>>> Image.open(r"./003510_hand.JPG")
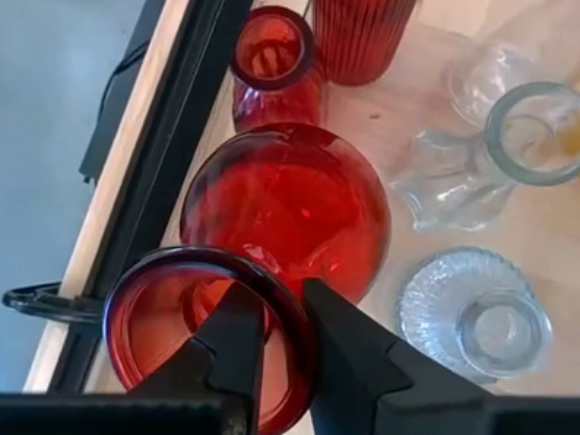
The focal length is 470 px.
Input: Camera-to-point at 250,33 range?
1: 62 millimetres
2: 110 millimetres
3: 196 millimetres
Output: 3: 196 millimetres
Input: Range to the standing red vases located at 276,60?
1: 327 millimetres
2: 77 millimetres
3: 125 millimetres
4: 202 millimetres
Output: 4: 202 millimetres
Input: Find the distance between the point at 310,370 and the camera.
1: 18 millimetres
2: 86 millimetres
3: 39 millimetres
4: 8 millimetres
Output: 2: 86 millimetres
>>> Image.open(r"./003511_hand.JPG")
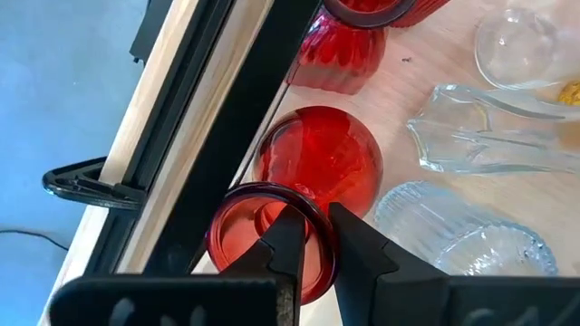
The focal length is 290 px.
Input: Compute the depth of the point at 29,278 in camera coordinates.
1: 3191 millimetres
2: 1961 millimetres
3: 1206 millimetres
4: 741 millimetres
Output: 3: 1206 millimetres
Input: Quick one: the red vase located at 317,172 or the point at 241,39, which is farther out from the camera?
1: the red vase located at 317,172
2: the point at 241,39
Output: 2: the point at 241,39
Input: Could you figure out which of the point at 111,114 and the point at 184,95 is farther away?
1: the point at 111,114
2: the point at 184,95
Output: 1: the point at 111,114
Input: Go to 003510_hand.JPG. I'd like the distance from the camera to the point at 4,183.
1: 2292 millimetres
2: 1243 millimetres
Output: 2: 1243 millimetres
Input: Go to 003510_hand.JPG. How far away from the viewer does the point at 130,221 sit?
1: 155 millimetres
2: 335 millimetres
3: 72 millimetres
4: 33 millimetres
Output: 2: 335 millimetres
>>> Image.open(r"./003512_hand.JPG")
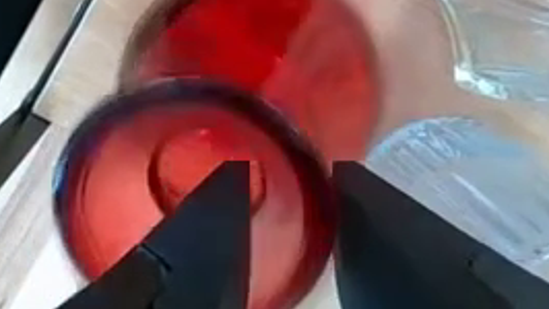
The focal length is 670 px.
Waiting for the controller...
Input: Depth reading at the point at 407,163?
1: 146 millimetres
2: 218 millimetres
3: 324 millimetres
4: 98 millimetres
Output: 2: 218 millimetres
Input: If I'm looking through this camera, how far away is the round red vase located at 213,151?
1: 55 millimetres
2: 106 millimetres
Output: 2: 106 millimetres
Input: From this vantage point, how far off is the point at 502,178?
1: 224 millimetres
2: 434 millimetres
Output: 1: 224 millimetres
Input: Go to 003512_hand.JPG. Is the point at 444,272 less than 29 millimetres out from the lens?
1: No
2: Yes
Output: 1: No
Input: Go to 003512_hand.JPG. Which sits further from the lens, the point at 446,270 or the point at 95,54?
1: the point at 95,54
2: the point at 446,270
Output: 1: the point at 95,54
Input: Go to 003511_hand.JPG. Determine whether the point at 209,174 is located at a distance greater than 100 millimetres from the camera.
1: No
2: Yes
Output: 1: No
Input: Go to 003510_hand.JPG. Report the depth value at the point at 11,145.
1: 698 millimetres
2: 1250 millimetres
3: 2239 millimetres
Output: 2: 1250 millimetres
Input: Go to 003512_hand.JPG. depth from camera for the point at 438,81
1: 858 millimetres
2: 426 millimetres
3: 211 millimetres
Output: 3: 211 millimetres
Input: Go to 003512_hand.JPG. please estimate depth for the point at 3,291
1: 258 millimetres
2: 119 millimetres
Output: 1: 258 millimetres
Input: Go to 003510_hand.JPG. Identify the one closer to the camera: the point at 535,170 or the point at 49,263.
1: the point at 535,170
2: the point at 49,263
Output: 1: the point at 535,170
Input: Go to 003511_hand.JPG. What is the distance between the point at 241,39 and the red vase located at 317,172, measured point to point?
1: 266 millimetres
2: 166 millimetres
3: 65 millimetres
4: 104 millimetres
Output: 2: 166 millimetres
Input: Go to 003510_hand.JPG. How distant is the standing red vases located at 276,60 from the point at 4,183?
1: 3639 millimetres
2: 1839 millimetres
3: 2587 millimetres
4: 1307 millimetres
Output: 4: 1307 millimetres
